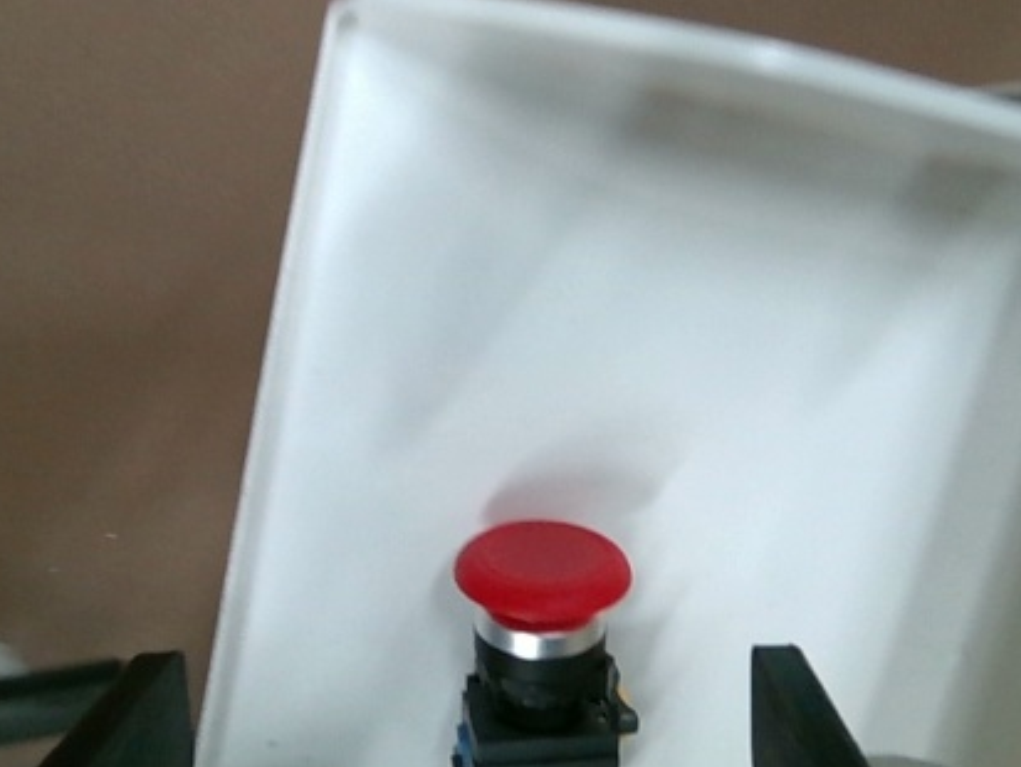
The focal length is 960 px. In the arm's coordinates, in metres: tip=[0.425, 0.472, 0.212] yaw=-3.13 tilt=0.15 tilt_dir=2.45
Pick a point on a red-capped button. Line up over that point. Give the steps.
Red-capped button: at (540, 575)
Going straight down, the gripper lands at: (456, 556)
Error right in the picture ≈ 0.017 m
Error up in the picture ≈ -0.001 m
Picture right, in the arm's axes = (cos(yaw), sin(yaw)) = (cos(-3.13), sin(-3.13)) = (-1.000, -0.012)
Picture up, in the arm's axes = (-sin(yaw), cos(yaw)) = (0.012, -1.000)
Move = error right × picture right + error up × picture up = 0.017 × (-1.000, -0.012) + (-0.001) × (0.012, -1.000) = (-0.017, 0.001) m
New position = tip + move = (0.425, 0.472) + (-0.017, 0.001) = (0.408, 0.473) m
Distance to move = √((-0.017)² + 0.001²) = 0.017 m
Lined up before the move (within 0.02 m)? 0.017 < 0.02, so yes
